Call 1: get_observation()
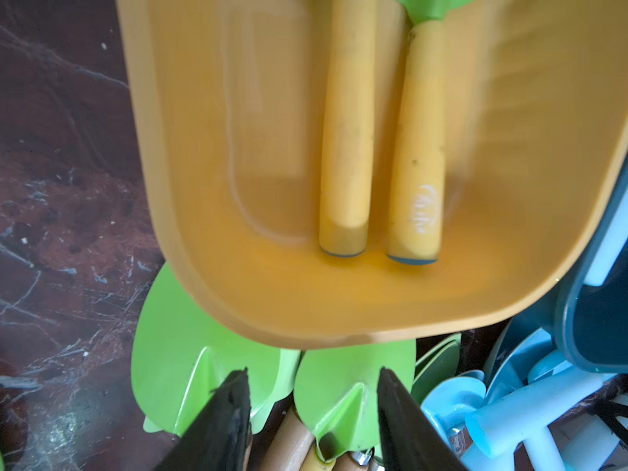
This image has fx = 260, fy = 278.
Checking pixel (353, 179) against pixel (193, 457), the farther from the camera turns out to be pixel (353, 179).
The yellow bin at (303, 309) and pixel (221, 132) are 3.2 inches apart.
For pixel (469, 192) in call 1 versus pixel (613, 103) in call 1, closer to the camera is pixel (613, 103) in call 1.
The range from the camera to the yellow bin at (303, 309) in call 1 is 4.0 inches.
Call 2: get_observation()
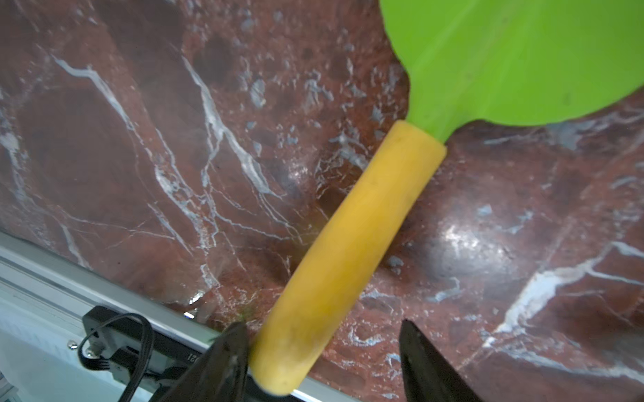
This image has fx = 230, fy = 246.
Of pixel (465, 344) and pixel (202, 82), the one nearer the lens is pixel (202, 82).
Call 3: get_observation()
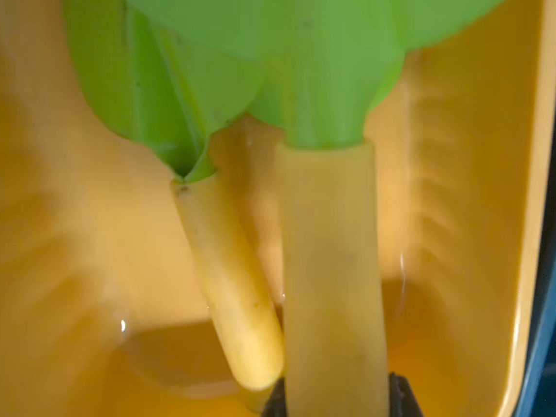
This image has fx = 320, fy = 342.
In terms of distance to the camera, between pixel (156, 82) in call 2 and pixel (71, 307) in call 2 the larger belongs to pixel (71, 307) in call 2.
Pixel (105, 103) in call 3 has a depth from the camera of 4.5 inches.
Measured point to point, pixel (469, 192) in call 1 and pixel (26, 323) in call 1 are 9.6 inches apart.
